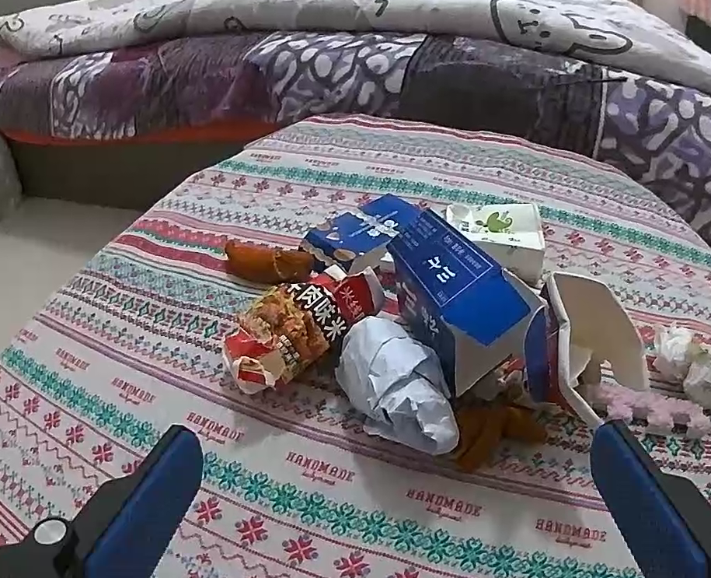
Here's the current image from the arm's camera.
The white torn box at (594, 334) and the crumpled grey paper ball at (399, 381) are 10.6 centimeters apart.
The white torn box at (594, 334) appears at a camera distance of 22.9 centimeters.
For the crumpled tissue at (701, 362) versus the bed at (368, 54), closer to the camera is the crumpled tissue.
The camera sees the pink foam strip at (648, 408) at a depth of 24.9 centimeters.
